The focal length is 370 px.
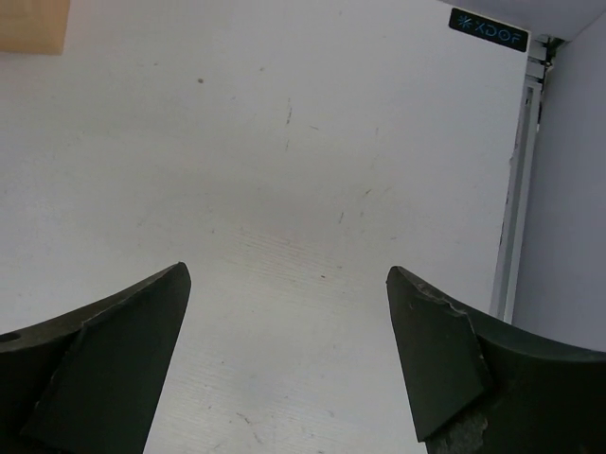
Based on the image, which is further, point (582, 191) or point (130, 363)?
point (582, 191)

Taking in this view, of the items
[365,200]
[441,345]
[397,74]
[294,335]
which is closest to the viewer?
[441,345]

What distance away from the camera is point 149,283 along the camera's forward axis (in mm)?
117

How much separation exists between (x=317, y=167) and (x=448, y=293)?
203 mm

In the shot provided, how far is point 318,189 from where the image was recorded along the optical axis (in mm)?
419

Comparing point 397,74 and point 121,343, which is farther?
point 397,74

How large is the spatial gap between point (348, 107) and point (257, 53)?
0.424 ft

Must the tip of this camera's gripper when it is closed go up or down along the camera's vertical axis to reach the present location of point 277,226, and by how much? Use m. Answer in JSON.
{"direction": "up", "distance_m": 0.023}

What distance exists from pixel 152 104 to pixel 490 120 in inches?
16.04

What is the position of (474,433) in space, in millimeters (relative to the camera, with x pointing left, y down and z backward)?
(-36, 42, -77)

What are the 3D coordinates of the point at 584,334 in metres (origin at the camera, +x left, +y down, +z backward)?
(-0.265, 0.096, -0.346)

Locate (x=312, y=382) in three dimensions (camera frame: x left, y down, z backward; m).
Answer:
(-0.010, 0.153, -0.377)

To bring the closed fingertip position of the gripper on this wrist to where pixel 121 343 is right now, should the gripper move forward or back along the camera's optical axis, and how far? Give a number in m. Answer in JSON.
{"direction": "back", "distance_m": 0.055}

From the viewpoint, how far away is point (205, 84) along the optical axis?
43.2cm

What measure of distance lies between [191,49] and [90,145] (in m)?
0.162

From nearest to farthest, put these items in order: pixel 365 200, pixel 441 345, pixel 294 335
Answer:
pixel 441 345 → pixel 294 335 → pixel 365 200

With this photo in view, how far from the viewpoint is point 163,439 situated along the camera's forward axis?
354 millimetres

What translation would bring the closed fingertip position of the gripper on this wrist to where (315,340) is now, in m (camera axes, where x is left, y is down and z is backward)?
(-0.019, 0.096, -0.236)

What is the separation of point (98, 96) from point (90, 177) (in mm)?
96

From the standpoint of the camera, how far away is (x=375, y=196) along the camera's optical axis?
0.424 m

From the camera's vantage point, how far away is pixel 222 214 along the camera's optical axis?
403mm

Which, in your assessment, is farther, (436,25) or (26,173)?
(436,25)

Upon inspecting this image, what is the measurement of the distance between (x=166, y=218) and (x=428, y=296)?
1.129 feet

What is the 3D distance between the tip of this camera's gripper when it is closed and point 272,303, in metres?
0.248

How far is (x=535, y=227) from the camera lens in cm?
44.2

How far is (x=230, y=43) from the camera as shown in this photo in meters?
0.445

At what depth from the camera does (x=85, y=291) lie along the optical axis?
0.374 m
